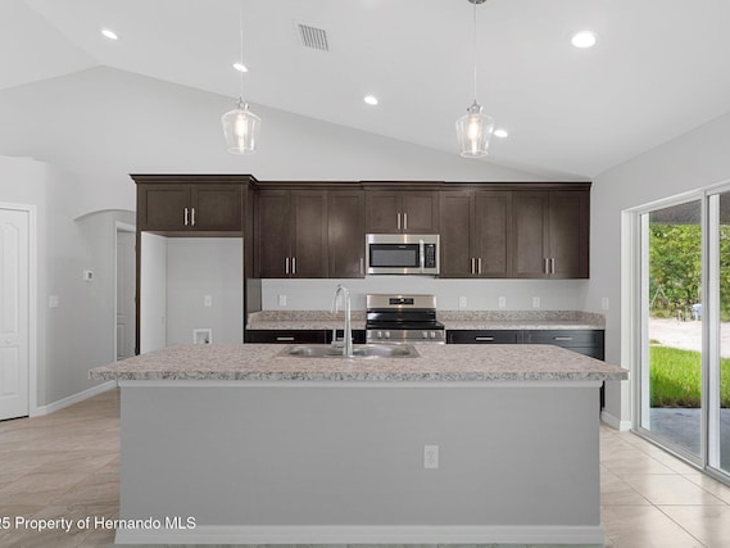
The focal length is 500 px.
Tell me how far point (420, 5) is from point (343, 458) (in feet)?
7.97

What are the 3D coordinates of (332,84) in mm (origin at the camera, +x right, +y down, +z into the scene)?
(-269, -1602, 4197)

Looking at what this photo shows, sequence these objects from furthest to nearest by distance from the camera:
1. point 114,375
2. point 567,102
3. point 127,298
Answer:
point 127,298 > point 567,102 > point 114,375

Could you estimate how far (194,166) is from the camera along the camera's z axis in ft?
17.9

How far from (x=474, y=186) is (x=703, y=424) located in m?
2.87

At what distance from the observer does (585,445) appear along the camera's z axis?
7.99 ft

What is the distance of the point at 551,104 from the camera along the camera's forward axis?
3501 millimetres

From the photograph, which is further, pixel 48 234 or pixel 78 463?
pixel 48 234

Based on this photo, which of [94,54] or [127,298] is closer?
[94,54]

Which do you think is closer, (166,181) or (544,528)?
(544,528)

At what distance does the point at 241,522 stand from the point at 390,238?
10.4 ft

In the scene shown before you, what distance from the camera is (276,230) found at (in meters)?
5.13

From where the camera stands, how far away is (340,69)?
12.6 feet

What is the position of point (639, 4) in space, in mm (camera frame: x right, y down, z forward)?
(1275, -1250, 2283)

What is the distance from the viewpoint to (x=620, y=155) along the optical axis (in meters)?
4.19

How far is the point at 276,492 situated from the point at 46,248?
3933 mm

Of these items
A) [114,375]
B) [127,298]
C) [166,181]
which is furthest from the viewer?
[127,298]

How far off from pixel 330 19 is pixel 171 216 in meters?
2.58

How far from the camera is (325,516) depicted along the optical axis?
97.4 inches

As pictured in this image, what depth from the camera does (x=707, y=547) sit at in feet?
7.94

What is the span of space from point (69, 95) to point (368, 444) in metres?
5.12

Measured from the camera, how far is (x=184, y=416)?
2.49 meters

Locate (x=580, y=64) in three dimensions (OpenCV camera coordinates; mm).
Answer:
(1271, -1232, 2904)
